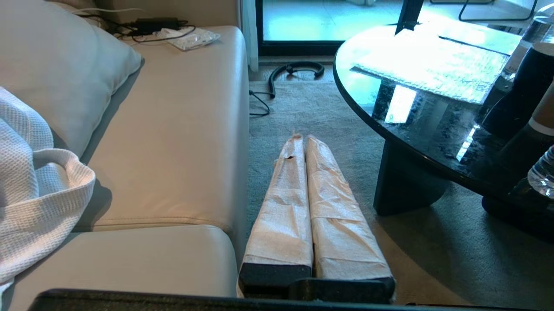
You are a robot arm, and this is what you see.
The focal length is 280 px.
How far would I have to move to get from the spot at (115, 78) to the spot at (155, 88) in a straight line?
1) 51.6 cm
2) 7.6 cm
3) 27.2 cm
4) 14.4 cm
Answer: 2
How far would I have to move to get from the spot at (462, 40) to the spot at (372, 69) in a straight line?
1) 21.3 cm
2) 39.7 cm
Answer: 2
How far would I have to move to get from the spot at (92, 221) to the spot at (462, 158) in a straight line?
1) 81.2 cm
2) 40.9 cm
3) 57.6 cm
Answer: 3
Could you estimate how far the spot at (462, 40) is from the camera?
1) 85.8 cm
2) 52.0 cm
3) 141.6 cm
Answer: 1
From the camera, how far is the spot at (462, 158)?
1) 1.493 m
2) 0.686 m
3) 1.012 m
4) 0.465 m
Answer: 4
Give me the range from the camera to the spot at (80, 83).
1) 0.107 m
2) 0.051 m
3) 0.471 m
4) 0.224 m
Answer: 3
